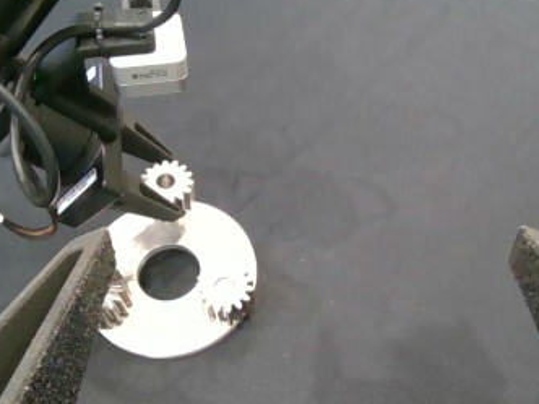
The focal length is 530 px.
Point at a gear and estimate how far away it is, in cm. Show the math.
Pixel: (168, 179)
Edge pixels: (153, 167), (194, 194)
Size in pixels = √((194 − 153)² + (194 − 167)²) = 49 px
Actual size ≈ 3.4 cm
Distance from the camera = focal length × actual size / size in pixels = 530 × 3.4 / 49 = 36.8 cm
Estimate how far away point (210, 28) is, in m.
0.565
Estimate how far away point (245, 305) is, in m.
0.394
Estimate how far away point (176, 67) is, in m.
0.298
